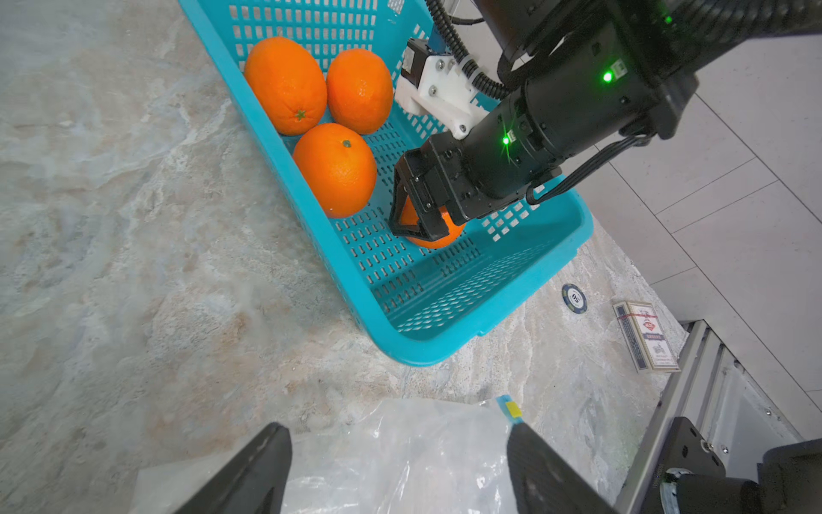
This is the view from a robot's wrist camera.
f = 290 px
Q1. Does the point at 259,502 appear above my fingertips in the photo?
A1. No.

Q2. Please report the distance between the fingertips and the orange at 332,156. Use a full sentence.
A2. The separation between the fingertips and the orange at 332,156 measures 215 millimeters.

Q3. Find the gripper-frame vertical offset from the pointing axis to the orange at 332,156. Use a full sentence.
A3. The up/down move of the end effector in its own frame that lines it up with the orange at 332,156 is 58 millimeters up.

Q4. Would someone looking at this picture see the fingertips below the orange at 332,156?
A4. Yes.

